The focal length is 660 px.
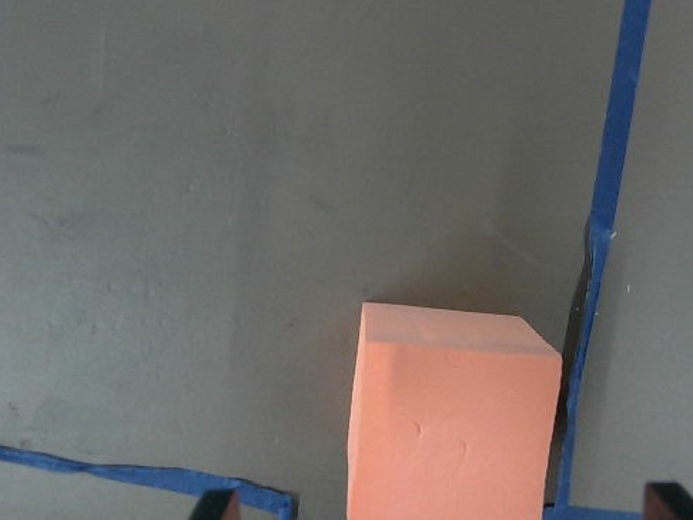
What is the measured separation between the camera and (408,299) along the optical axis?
25.3cm

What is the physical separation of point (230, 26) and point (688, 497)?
8.07 inches

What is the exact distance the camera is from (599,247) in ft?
0.815

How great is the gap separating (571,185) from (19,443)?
0.770 feet

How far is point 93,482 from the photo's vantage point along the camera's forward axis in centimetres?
26.6

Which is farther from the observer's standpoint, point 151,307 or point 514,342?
point 151,307

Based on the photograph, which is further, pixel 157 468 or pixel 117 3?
pixel 157 468

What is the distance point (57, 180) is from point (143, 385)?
83 mm

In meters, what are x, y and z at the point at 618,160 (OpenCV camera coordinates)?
(0.102, -0.038, 0.244)

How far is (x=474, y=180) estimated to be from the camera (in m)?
0.246

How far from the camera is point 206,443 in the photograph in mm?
263

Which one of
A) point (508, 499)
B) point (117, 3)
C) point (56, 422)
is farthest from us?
point (56, 422)

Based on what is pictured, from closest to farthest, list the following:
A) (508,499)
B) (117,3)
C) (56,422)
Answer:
1. (508,499)
2. (117,3)
3. (56,422)

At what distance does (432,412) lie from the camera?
0.646 ft

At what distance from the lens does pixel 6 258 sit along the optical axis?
0.255 m

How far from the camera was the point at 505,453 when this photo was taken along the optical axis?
0.198 meters

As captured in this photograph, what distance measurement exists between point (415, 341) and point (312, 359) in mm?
67

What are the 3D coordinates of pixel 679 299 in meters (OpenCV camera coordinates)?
(0.130, 0.016, 0.251)

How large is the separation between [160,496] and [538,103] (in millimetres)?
211

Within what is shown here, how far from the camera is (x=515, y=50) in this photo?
239 mm

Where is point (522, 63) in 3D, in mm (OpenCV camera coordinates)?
(64, -72, 240)

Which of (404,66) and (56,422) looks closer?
(404,66)

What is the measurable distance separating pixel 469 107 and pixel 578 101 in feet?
0.133
